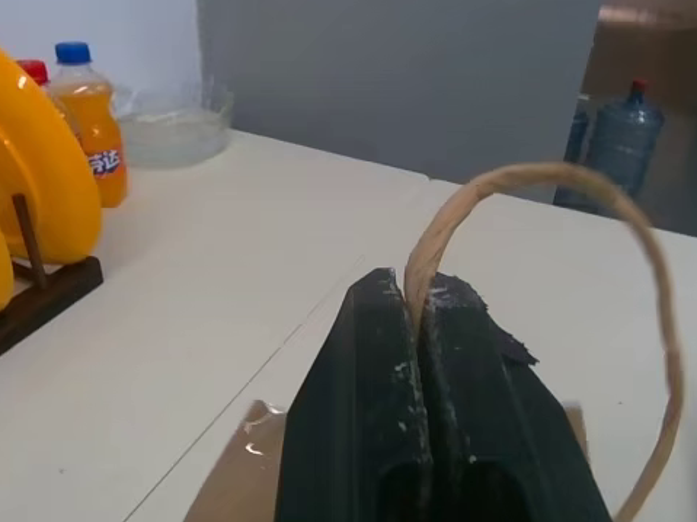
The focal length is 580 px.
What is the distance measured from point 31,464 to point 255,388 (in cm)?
13.3

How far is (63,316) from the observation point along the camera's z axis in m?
0.433

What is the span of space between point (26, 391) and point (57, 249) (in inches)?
4.03

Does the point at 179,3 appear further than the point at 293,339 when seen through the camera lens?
Yes

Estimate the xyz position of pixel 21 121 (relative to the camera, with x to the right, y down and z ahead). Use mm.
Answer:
(-201, -86, 348)

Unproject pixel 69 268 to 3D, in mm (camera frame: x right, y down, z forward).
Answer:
(-217, 6, 448)

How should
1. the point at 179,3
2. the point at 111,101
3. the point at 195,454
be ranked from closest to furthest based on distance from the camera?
1. the point at 195,454
2. the point at 111,101
3. the point at 179,3

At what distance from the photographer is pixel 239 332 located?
0.426 m

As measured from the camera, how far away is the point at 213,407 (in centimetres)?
36.5

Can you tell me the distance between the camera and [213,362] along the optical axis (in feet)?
1.306

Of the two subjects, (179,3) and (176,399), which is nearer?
(176,399)

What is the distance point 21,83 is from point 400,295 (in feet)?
1.147

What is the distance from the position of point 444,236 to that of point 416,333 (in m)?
0.024

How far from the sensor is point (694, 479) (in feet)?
1.067

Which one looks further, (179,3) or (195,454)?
(179,3)

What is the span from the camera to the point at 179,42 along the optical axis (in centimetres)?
76.6

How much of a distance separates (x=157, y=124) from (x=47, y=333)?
297 millimetres

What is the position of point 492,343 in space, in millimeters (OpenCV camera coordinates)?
(18, 10, 72)

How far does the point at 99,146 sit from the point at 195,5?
0.350 m

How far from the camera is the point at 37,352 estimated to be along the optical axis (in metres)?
0.400

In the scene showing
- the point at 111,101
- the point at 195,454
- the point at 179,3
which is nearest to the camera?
the point at 195,454

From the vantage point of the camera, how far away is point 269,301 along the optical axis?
456 mm

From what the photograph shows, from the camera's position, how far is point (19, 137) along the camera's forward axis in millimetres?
353
